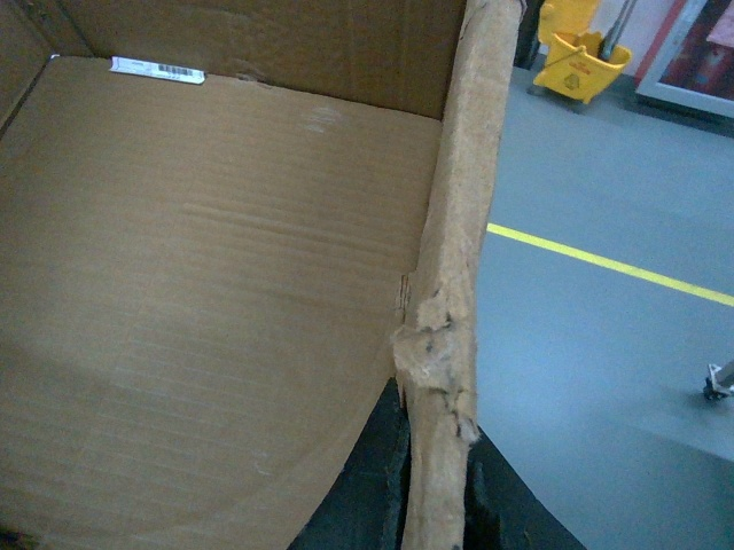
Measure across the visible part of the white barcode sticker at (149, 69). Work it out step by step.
Actual size ≈ 6.7 cm
Opposite edges: (112, 64), (205, 78)
Apparent size = √((205 - 112)² + (78 - 64)²) = 94 px
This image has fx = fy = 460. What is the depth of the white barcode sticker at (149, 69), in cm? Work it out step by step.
Distance from the camera = focal length × actual size / apparent size = 460 × 6.7 / 94 = 32.8 cm
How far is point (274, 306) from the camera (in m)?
0.253
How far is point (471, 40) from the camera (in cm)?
13.2
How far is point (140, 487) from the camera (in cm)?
21.8
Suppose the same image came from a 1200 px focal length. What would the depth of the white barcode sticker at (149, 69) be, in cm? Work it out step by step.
Distance from the camera = focal length × actual size / apparent size = 1200 × 6.7 / 94 = 85.5 cm
